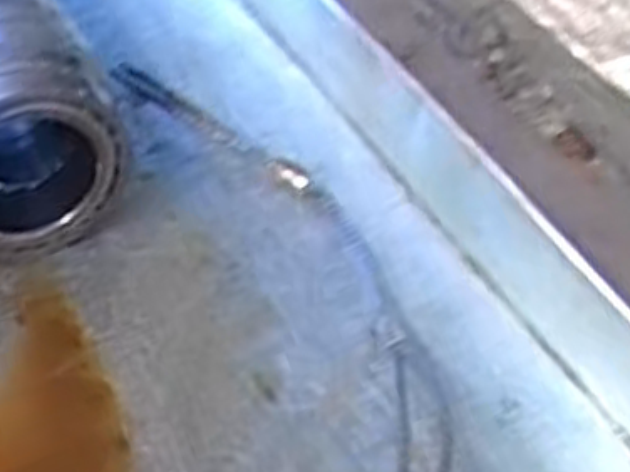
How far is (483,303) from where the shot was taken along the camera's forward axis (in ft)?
3.325

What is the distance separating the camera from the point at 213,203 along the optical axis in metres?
1.087

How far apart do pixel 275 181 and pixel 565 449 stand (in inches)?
14.38

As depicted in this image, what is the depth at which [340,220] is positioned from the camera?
1.082 m

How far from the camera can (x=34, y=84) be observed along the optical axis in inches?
35.48

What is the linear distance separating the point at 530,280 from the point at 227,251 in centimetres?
26.4

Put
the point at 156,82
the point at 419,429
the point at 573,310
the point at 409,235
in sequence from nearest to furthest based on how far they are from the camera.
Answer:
the point at 419,429 < the point at 573,310 < the point at 409,235 < the point at 156,82

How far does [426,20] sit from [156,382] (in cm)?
64.8

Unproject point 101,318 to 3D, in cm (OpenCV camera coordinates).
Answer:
(-18.3, 7.1, 97.1)

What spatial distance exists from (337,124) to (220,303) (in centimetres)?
26.6

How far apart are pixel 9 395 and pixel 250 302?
222 mm

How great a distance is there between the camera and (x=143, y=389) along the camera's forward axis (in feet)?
3.045

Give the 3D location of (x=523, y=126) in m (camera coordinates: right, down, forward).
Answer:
(0.220, -0.118, 1.258)

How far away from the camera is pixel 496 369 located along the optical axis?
0.979 metres

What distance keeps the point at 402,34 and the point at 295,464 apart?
603 mm

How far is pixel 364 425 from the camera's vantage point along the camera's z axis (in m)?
0.911

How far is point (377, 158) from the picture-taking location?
44.82 inches

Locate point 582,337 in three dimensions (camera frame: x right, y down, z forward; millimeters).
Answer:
(212, 81, 959)

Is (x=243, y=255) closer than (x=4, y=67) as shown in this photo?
No

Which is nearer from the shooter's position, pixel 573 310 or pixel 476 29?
pixel 573 310

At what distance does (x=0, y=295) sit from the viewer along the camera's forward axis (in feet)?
3.208

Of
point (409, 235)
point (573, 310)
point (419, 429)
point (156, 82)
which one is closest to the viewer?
point (419, 429)

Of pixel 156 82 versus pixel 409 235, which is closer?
pixel 409 235
